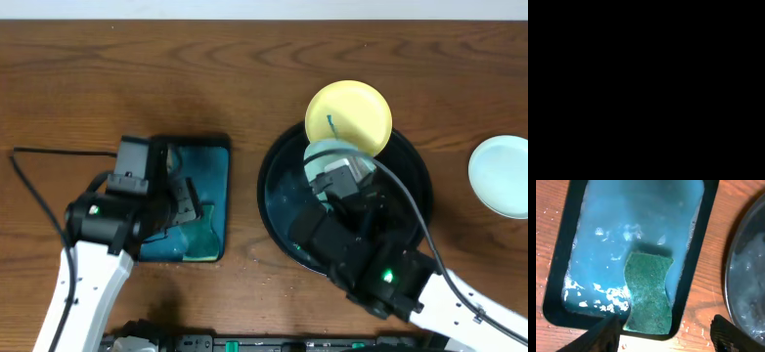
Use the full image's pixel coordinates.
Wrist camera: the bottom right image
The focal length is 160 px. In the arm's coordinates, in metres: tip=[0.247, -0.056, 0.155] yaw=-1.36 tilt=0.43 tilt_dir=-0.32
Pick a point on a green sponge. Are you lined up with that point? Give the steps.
Green sponge: pixel (649, 291)
Where the gripper would land: (644, 281)
Gap right in the image ≈ 0.007 m
Gap up in the image ≈ -0.014 m
Image right, in the arm's axes = (cos(yaw), sin(yaw)) = (cos(-1.36), sin(-1.36)) = (0.209, -0.978)
Image up, in the arm's axes = (-sin(yaw), cos(yaw)) = (0.978, 0.209)
Move = gap right * image right + gap up * image up = 0.007 * (0.209, -0.978) + (-0.014) * (0.978, 0.209) = (-0.012, -0.010) m
New position = tip + move = (0.247, -0.056) + (-0.012, -0.010) = (0.235, -0.066) m
Distance to move = sqrt((-0.012)^2 + (-0.010)^2) = 0.016 m
Lined up (within 0.02 m)? 0.016 < 0.02, so yes
